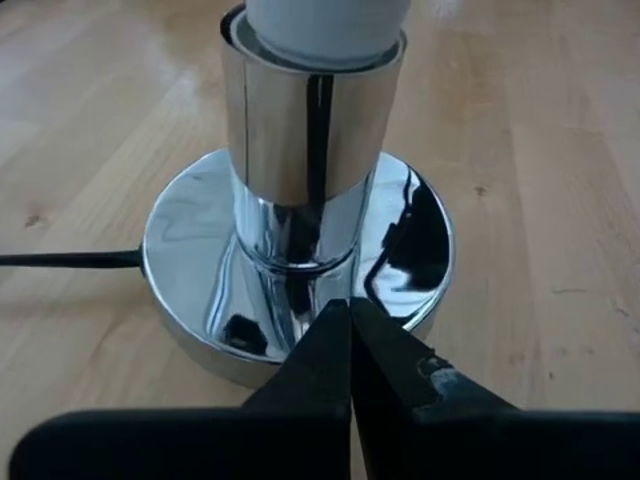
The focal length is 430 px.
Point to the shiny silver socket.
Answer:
(308, 127)

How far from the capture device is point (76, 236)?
6.20 inches

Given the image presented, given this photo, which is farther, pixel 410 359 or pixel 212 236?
pixel 212 236

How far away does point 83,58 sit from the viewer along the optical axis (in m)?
0.252

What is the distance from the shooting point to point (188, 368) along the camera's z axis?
126 mm

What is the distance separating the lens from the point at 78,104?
216 millimetres

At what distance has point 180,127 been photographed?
208 mm

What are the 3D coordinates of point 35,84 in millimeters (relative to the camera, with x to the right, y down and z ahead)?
(-154, -84, 228)

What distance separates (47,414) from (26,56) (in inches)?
9.11

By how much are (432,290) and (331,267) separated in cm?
3.0

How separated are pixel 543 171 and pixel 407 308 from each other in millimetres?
119

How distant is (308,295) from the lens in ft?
0.382

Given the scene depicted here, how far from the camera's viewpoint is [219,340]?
4.29 inches

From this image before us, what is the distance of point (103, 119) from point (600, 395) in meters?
0.230

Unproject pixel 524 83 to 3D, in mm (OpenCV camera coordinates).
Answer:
(115, -88, 246)

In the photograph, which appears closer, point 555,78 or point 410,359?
point 410,359

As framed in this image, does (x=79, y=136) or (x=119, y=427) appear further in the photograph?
(x=79, y=136)

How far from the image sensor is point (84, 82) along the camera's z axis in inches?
9.13
